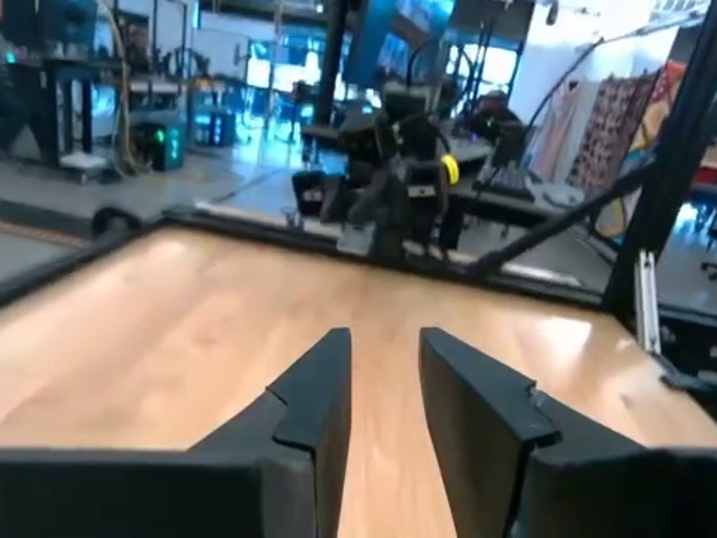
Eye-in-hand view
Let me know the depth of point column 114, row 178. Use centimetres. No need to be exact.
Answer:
417
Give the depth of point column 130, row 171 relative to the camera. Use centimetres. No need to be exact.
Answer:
441
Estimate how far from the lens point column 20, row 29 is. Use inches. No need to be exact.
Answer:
141
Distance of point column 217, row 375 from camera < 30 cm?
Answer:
No
